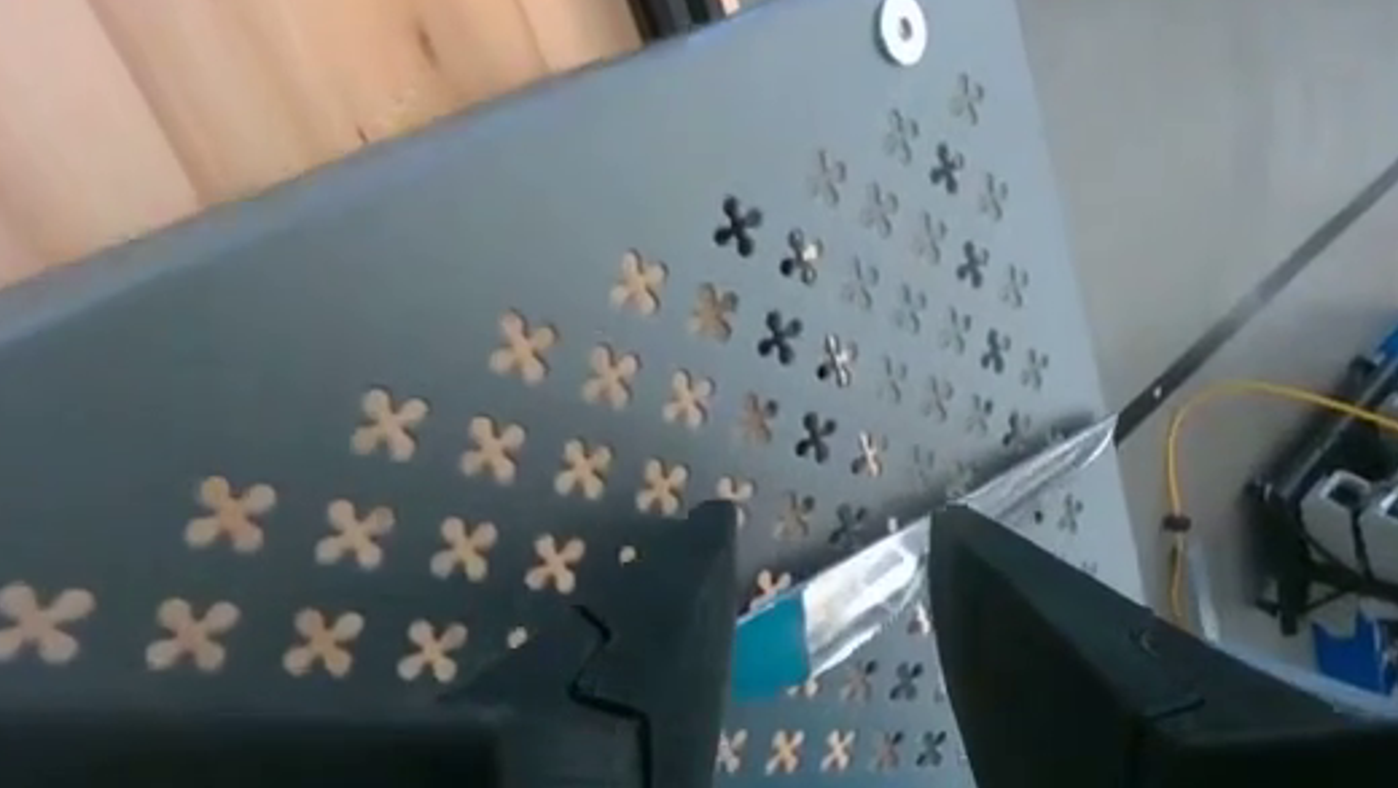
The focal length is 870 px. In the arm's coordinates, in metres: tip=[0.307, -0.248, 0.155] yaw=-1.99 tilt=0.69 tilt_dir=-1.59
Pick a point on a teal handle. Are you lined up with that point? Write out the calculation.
Teal handle: pixel (770, 654)
Spot straight below the gripper: (790, 512)
Offset right in the image: about -0.005 m
Offset up in the image: about -0.019 m
Image right, in the arm's axes = (cos(yaw), sin(yaw)) = (cos(-1.99), sin(-1.99)) = (-0.407, -0.913)
Image up, in the arm's axes = (-sin(yaw), cos(yaw)) = (0.913, -0.407)
Move = offset right * image right + offset up * image up = -0.005 * (-0.407, -0.913) + (-0.019) * (0.913, -0.407) = (-0.015, 0.012) m
New position = tip + move = (0.307, -0.248) + (-0.015, 0.012) = (0.292, -0.236) m
Distance to move = sqrt((-0.015)^2 + 0.012^2) = 0.019 m
Lined up (within 0.02 m)? 0.019 < 0.02, so yes
